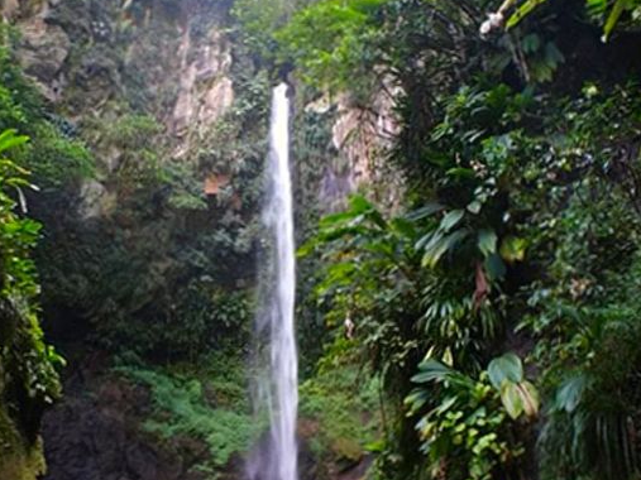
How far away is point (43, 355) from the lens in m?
5.02

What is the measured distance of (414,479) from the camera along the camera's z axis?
5154mm

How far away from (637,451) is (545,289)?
1.04 meters

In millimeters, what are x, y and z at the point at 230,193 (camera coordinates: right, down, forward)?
(-1687, -865, 12495)

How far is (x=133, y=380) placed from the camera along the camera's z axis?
10776mm

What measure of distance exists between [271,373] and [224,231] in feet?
9.05

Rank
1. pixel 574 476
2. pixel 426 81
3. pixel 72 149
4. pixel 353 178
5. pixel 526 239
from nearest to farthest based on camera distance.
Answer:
pixel 574 476 → pixel 526 239 → pixel 426 81 → pixel 72 149 → pixel 353 178

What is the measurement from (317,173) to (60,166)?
4703 mm

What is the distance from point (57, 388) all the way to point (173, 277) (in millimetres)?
6700

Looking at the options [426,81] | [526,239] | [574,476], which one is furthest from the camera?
[426,81]

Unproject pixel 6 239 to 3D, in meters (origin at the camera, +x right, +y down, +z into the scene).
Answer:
(-1.94, 0.00, 4.07)

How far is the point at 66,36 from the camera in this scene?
459 inches

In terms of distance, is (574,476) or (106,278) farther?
(106,278)

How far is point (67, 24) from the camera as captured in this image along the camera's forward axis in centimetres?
1176

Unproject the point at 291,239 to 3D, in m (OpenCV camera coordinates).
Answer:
(-0.54, -0.01, 12.40)

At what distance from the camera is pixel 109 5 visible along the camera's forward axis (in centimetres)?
1269

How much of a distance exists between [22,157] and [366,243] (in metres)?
5.61

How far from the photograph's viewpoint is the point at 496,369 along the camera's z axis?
4.50 metres

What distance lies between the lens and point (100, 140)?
36.9 feet

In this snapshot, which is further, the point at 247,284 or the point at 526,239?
the point at 247,284

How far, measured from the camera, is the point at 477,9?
18.9 ft

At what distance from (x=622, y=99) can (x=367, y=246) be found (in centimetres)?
214

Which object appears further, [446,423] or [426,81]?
[426,81]
